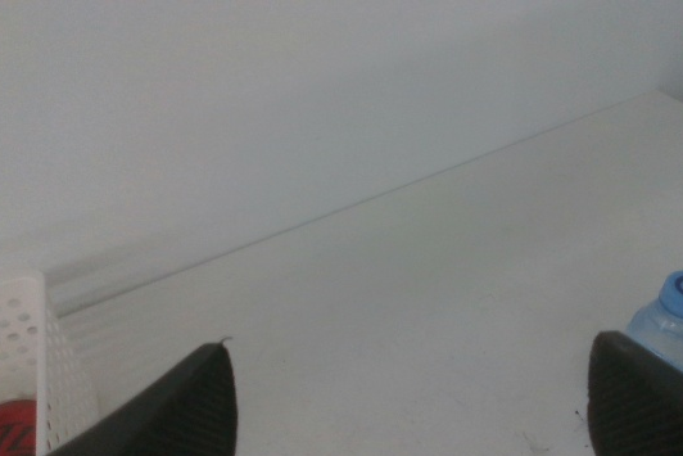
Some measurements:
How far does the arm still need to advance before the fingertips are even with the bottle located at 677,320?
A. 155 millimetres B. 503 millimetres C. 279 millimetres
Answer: C
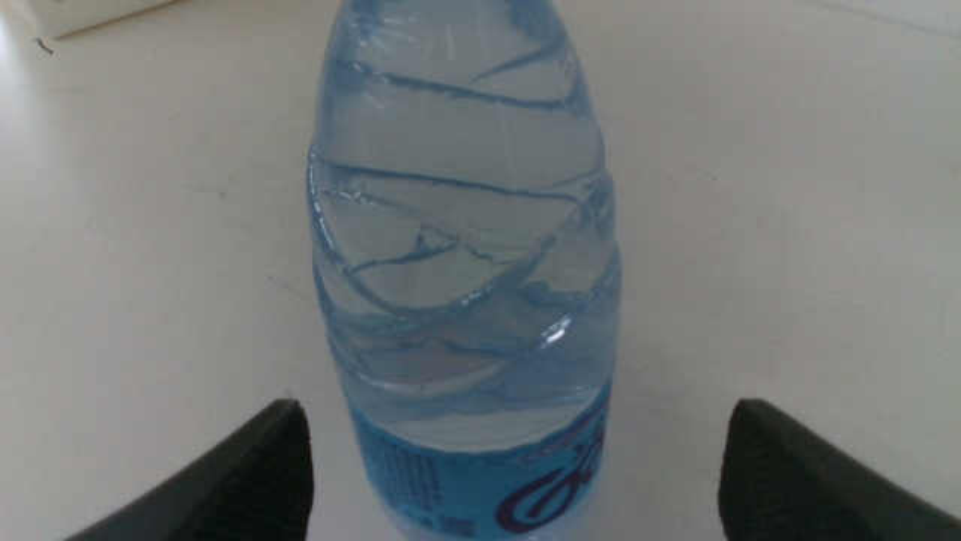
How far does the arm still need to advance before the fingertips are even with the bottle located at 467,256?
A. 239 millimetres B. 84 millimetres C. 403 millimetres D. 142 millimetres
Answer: D
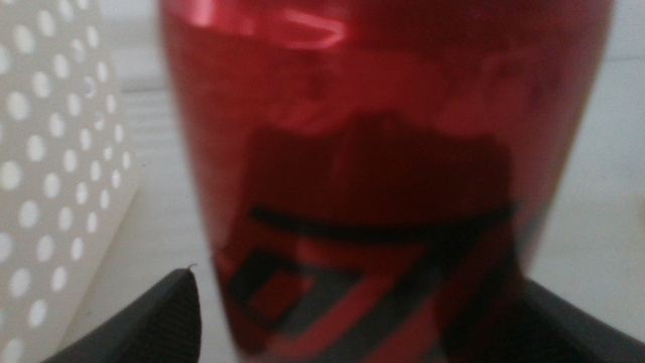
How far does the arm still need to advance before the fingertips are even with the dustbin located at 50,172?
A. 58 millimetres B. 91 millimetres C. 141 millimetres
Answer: A
